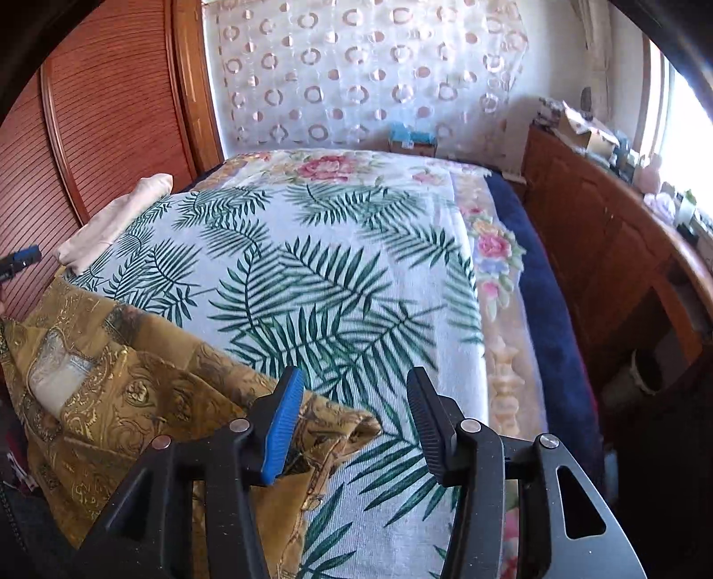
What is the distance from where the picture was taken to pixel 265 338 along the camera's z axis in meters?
0.217

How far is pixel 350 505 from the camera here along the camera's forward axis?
133mm

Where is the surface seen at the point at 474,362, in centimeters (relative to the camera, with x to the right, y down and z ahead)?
(9.5, 4.5, 20.2)

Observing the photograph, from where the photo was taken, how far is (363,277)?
0.260 meters

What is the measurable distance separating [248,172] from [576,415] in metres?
1.409

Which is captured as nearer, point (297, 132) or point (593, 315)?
point (593, 315)

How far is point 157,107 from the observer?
744mm

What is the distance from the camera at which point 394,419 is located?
0.566ft

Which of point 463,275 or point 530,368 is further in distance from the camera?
point 530,368

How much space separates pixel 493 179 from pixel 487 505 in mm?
1352

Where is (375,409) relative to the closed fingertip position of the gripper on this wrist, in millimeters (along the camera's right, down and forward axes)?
(13, 33, 49)

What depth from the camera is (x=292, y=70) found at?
1.372 m

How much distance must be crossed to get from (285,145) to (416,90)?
105.3 cm

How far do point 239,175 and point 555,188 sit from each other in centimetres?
163.8

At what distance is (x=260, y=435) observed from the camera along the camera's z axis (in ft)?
0.239

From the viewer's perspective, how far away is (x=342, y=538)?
0.118 m

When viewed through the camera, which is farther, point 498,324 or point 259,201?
point 498,324

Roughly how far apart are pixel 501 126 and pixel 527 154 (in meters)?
0.265

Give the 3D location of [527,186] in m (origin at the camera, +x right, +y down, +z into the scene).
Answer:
(1.172, -0.808, 1.491)

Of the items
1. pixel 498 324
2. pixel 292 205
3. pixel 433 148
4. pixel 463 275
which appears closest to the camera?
pixel 463 275

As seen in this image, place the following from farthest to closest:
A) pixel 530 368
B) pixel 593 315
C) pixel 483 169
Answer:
pixel 483 169 > pixel 593 315 > pixel 530 368

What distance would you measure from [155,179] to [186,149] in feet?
3.025

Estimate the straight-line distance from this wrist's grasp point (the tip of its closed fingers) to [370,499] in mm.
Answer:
79

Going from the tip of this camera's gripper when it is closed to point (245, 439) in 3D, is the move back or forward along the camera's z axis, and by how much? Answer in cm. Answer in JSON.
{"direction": "back", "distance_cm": 6.0}

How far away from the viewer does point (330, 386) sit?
0.626 feet

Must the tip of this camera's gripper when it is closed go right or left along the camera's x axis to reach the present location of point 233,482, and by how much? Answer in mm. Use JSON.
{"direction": "left", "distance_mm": 30}

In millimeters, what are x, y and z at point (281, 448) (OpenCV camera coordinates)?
(-23, 45, 78)
